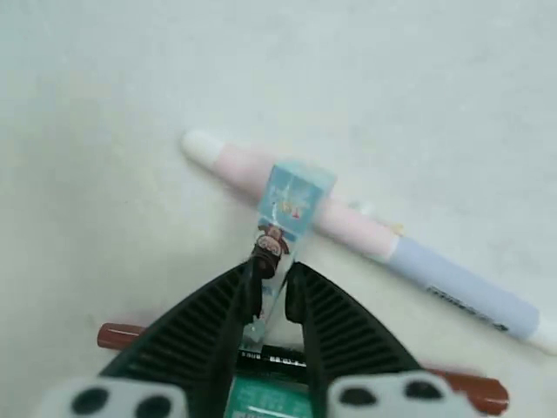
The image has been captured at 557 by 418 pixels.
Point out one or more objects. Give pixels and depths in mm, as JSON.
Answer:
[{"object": "pastel pink-and-blue pen", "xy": [365, 231], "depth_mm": 139}, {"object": "thin light-blue translucent strip", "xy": [292, 204], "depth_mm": 125}]

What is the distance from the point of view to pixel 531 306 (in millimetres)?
138

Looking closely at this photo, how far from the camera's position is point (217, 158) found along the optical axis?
143mm

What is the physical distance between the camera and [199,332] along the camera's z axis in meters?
0.097

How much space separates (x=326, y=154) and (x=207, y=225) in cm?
5.1

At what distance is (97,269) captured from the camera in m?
0.152

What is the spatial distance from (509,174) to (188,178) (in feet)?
0.373

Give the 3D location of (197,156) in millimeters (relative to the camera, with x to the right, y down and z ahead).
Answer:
(-32, -19, 144)

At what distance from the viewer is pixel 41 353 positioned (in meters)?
0.157

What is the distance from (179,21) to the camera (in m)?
0.142

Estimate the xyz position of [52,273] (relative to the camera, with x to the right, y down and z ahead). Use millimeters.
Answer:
(-91, 25, 154)

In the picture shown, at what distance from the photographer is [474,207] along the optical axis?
13.8 cm

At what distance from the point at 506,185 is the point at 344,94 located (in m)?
0.064

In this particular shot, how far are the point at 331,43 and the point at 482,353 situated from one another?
124mm

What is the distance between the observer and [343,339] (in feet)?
0.314
